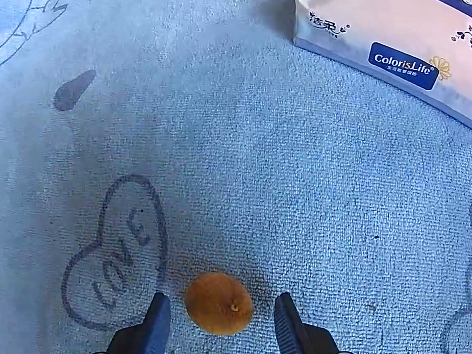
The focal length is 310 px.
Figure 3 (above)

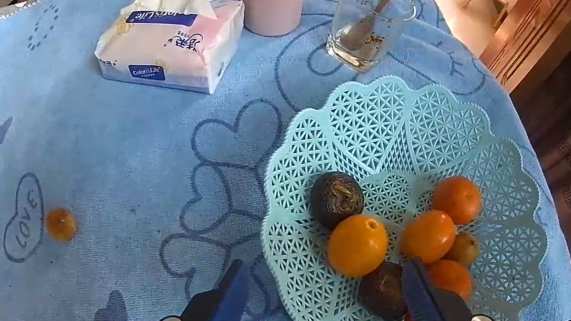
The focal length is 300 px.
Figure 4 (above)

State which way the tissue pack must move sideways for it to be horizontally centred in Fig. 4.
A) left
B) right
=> B
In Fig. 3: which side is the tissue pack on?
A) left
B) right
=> B
